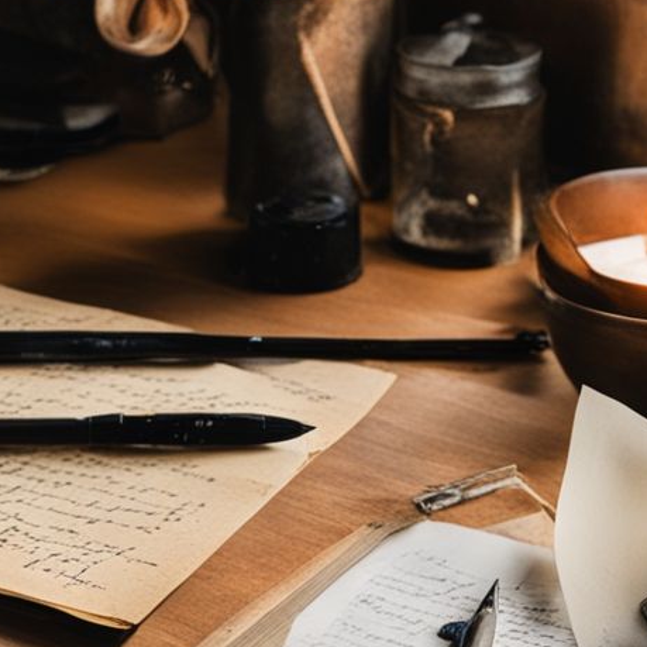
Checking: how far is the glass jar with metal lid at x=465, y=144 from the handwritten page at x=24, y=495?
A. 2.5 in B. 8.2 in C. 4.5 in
B.
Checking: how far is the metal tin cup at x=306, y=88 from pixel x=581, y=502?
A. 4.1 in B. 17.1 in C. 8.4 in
C.
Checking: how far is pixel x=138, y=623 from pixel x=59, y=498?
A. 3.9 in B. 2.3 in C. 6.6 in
B.
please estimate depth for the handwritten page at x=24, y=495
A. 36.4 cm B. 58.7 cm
B.
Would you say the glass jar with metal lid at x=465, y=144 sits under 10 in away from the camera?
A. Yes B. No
B.
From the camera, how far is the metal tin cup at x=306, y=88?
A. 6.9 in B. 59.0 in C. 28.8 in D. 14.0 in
C.
